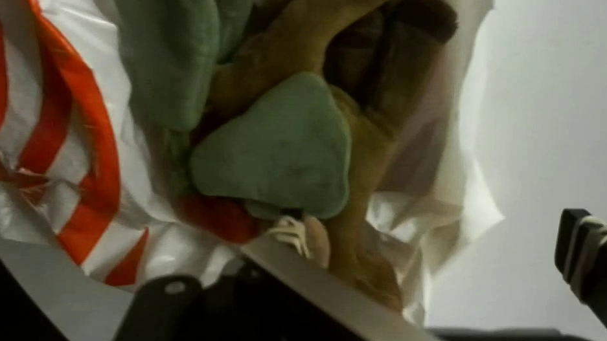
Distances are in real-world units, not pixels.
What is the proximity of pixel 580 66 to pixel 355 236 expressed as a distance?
0.485ft

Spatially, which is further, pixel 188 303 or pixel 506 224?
pixel 506 224

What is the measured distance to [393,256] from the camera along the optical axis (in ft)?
0.94

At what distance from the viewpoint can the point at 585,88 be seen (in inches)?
9.42

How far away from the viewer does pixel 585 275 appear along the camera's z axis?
138mm

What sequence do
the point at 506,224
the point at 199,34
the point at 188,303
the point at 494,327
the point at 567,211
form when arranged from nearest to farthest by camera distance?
the point at 188,303 < the point at 567,211 < the point at 199,34 < the point at 506,224 < the point at 494,327

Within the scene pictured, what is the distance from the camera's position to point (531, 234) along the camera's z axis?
0.951ft

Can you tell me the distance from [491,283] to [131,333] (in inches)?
11.08

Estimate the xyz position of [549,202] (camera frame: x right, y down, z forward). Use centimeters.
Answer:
(14.8, 1.9, 27.6)

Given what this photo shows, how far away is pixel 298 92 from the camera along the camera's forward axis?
0.703 feet

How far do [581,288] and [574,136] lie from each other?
141 mm

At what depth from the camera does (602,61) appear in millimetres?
230

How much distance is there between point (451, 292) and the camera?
1.093 ft

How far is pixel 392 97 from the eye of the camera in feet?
0.78

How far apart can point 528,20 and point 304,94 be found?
0.411ft

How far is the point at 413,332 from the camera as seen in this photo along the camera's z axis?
0.274ft

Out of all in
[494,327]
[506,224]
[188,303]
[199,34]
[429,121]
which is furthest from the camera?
[494,327]

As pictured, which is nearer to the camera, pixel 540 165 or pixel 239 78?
pixel 239 78

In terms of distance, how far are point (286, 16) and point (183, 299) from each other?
0.16 m

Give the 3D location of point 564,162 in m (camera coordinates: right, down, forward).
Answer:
(0.149, -0.005, 0.261)

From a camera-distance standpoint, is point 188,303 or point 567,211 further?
point 567,211

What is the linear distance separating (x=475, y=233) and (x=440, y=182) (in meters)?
0.04

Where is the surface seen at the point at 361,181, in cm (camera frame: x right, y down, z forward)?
(3.0, 0.6, 24.1)
